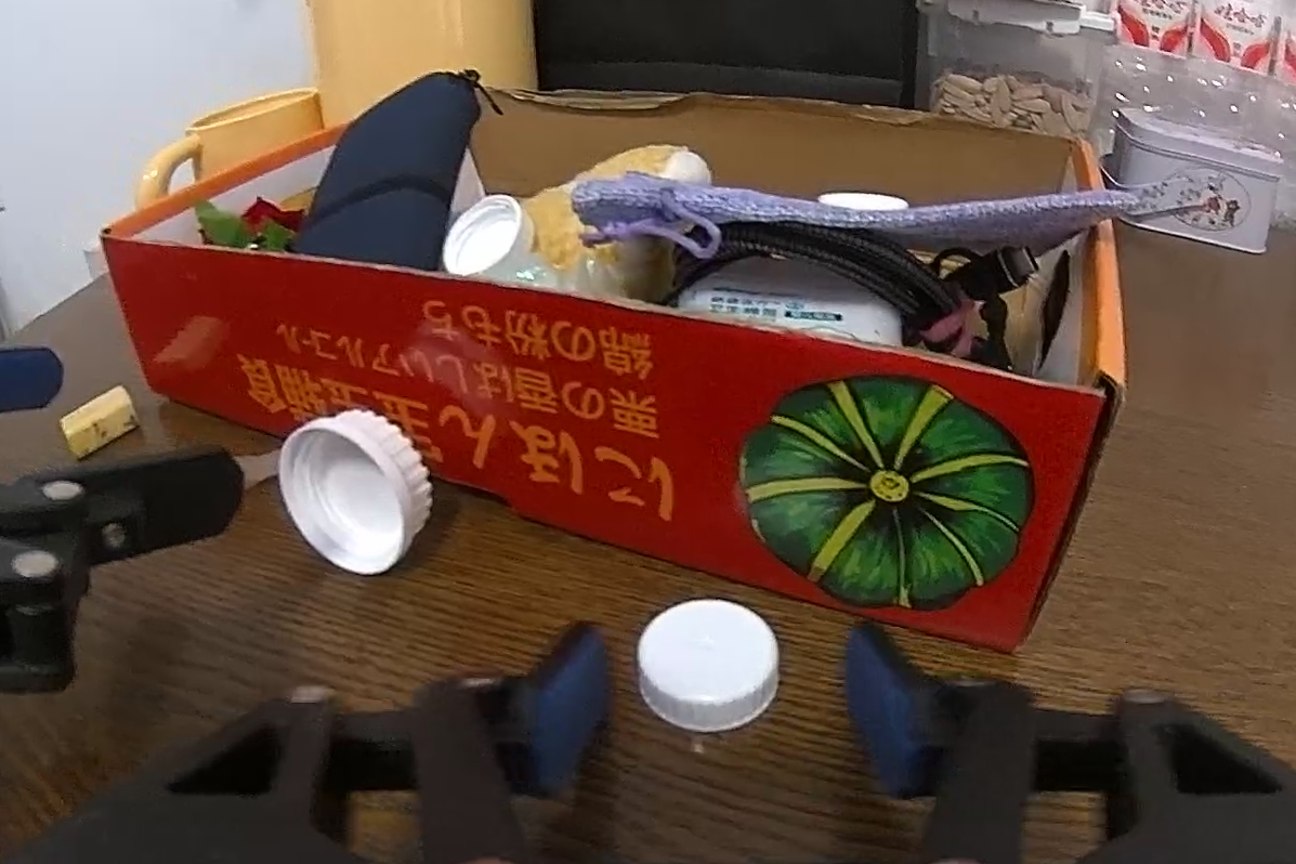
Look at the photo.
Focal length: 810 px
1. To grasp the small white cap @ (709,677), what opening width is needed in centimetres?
2.9
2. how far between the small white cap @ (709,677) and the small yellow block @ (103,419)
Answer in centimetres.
25.3
